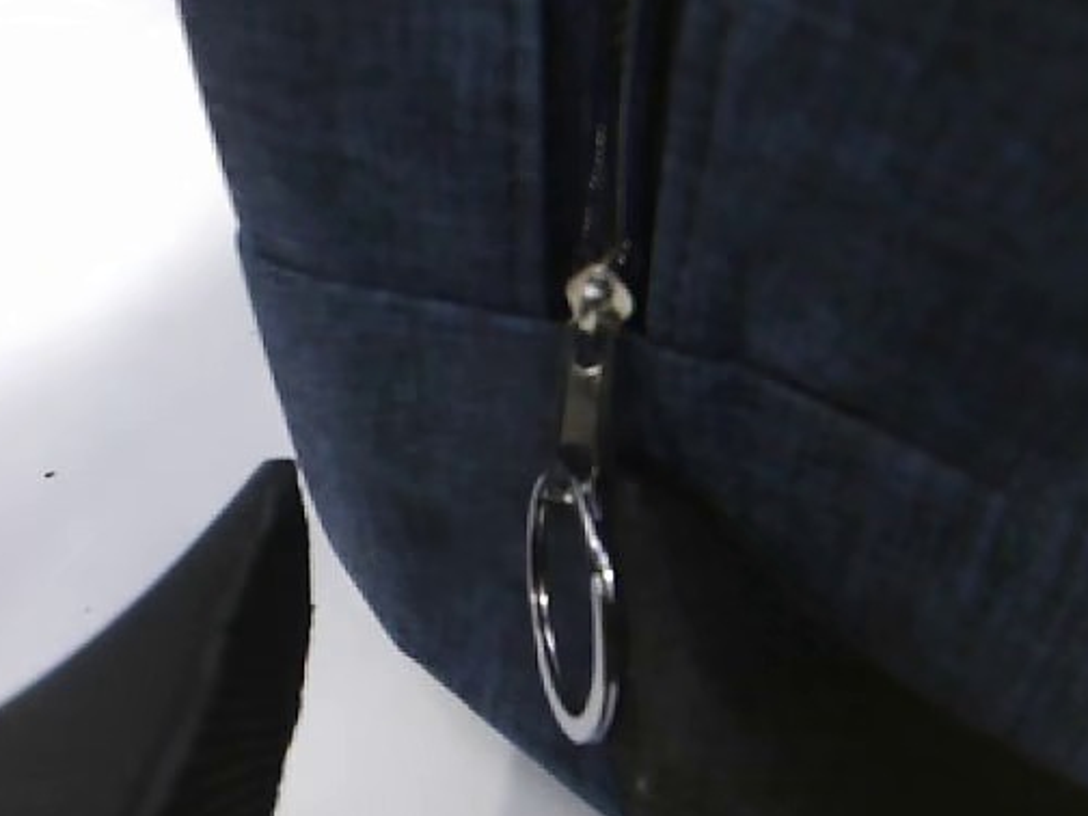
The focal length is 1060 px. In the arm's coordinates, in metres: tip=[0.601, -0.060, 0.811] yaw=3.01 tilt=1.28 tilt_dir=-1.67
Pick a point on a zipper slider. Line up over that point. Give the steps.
Zipper slider: at (592, 292)
Where the gripper would land: (496, 793)
Gap right in the image ≈ 0.018 m
Gap up in the image ≈ 0.001 m
Image right, in the arm's axes = (cos(yaw), sin(yaw)) = (cos(3.01), sin(3.01)) = (-0.991, 0.131)
Image up, in the arm's axes = (-sin(yaw), cos(yaw)) = (-0.131, -0.991)
Move = gap right × image right + gap up × image up = 0.018 × (-0.991, 0.131) + 0.001 × (-0.131, -0.991) = (-0.018, 0.001) m
Goal = tip + move = (0.601, -0.060) + (-0.018, 0.001) = (0.583, -0.059) m
Distance to move = √((-0.018)² + 0.001²) = 0.018 m
Already lined up (within 0.02 m)? 0.018 < 0.02, so yes
